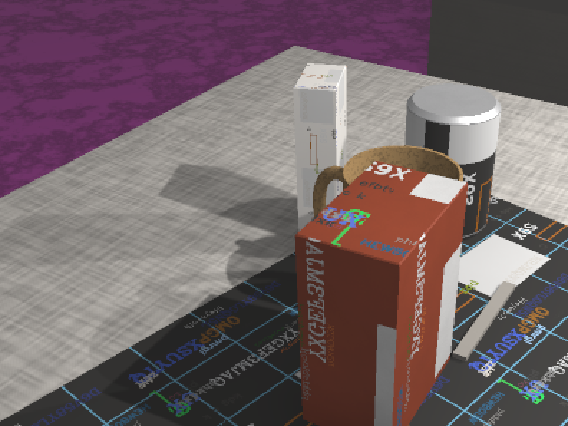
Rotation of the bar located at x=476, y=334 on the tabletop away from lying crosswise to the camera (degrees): 56 deg
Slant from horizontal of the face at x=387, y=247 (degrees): 0 deg
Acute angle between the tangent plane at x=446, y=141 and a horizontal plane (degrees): 90 deg
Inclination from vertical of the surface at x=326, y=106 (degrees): 0 deg
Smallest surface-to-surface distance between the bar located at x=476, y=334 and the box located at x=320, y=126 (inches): 5.5 in
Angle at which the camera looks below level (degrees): 31 deg
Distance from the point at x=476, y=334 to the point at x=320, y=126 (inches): 7.6 in
